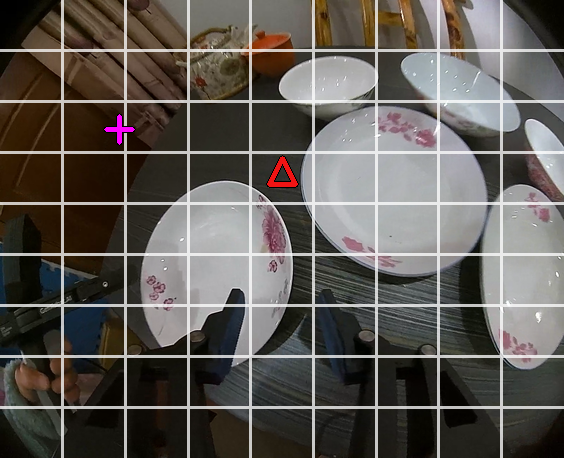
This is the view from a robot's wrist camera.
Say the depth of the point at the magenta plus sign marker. I'd say 61.2 centimetres.
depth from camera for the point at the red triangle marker I'd say 23.1 centimetres.
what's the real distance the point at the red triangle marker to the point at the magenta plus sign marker That's roughly 83.1 centimetres.
